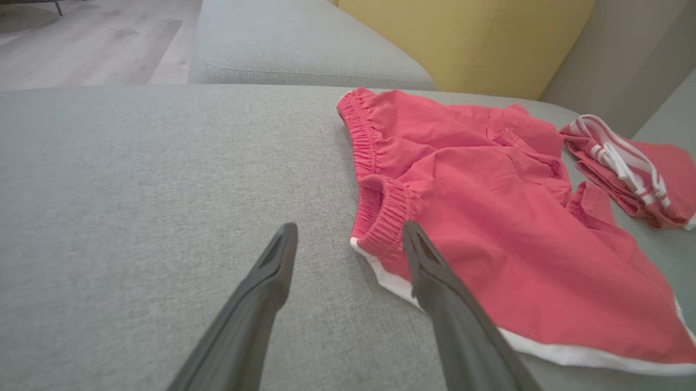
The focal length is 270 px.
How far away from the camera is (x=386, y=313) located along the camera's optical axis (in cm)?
15.1

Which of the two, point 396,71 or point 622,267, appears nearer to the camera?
point 622,267

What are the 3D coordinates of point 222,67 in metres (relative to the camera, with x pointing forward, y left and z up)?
(0.483, 0.233, 0.259)

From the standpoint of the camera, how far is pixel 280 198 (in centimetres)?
19.2

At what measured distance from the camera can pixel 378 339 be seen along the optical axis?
14.2 cm

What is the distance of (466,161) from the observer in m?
0.22

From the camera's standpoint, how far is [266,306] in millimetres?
73

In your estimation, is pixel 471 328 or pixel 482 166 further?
pixel 482 166

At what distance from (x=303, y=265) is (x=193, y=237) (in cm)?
6.9

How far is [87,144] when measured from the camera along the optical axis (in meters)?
0.20

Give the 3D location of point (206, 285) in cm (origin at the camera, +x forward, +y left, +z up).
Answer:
(14.2, 7.6, -4.2)

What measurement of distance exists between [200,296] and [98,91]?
0.973ft

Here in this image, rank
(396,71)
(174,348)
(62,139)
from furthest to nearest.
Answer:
(396,71)
(62,139)
(174,348)

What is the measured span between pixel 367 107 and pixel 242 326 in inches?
8.19

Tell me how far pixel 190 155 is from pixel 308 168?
0.309 ft

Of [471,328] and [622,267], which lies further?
[622,267]

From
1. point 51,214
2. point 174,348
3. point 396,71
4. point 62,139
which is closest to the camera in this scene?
point 174,348

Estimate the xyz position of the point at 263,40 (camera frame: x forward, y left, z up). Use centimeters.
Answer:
(54.7, 17.6, 35.0)

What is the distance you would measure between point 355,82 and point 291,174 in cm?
43.7

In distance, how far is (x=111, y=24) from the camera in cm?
156.7

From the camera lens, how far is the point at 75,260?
0.451 feet

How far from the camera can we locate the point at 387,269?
0.506 feet

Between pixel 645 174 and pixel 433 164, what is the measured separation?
0.26 meters
